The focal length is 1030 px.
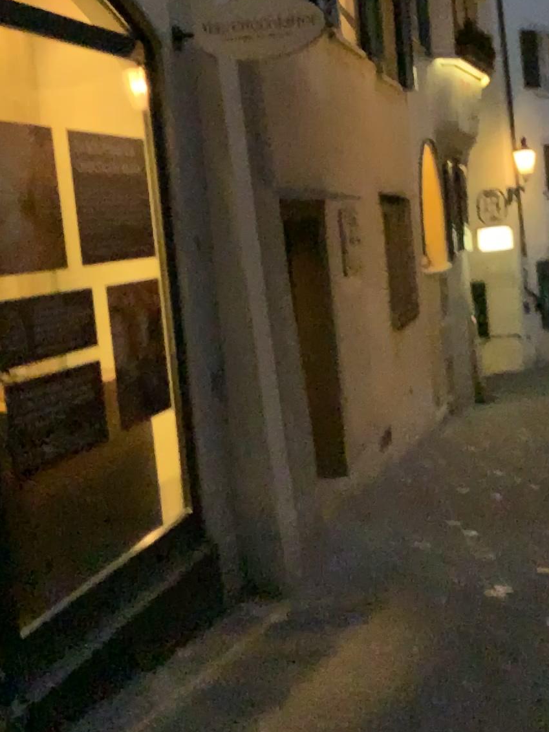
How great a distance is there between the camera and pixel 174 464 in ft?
15.2

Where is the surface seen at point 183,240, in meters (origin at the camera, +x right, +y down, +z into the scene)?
(-0.42, -0.57, 4.74)

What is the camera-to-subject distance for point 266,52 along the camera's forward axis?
4582mm

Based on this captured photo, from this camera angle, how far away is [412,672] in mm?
3950

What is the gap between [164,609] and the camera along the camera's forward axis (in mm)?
4447

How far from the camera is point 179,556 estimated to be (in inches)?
182

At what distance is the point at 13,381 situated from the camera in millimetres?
3483

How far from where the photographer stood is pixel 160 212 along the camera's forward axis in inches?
179

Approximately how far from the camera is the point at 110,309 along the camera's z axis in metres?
4.14

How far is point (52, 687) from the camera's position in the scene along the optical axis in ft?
11.6

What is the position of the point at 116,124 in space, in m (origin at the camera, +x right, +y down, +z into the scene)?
(-0.70, -1.07, 4.57)

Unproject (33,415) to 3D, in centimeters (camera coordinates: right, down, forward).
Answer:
(-82, 17, 357)
